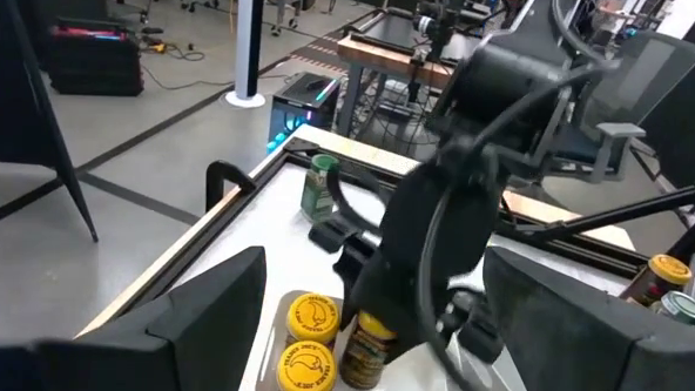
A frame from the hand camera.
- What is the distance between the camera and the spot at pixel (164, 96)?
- about 2.761 meters
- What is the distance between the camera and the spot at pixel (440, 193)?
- about 0.213 meters
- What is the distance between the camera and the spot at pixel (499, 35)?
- about 0.280 meters
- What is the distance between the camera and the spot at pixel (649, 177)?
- about 3.190 meters
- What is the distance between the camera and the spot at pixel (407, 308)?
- about 0.264 meters
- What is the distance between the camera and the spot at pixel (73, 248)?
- about 1.512 meters
